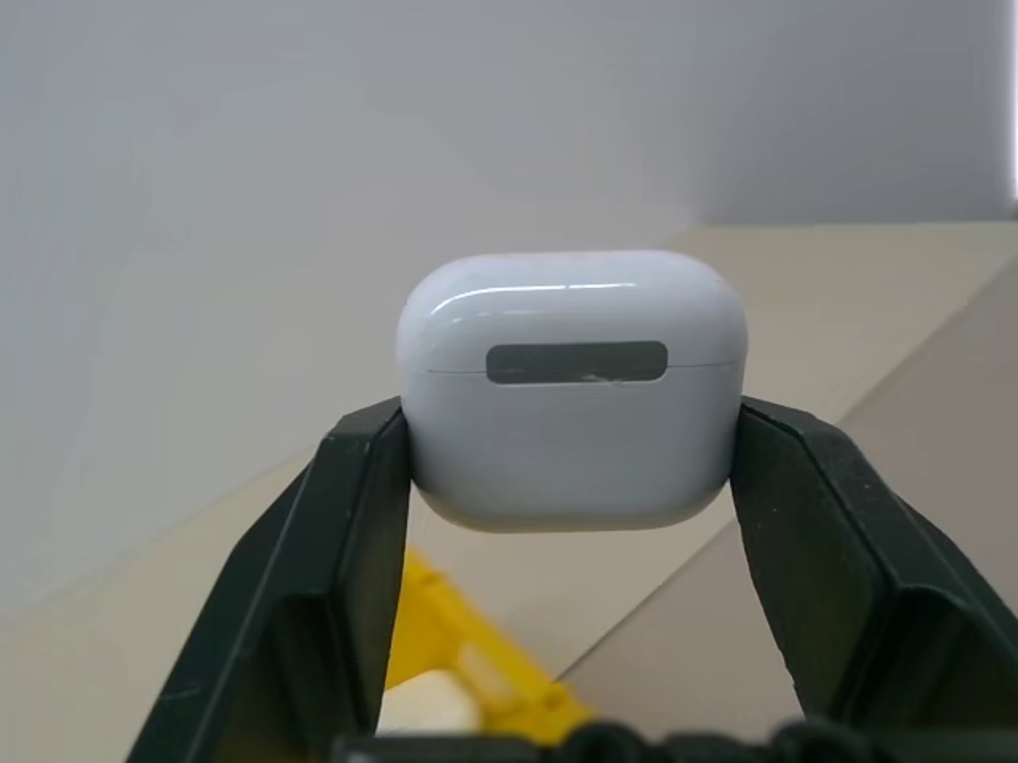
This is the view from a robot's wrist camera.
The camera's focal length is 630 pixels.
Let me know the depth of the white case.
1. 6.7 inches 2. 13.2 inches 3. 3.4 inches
3. 3.4 inches
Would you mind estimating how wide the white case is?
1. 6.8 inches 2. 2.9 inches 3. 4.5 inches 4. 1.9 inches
4. 1.9 inches
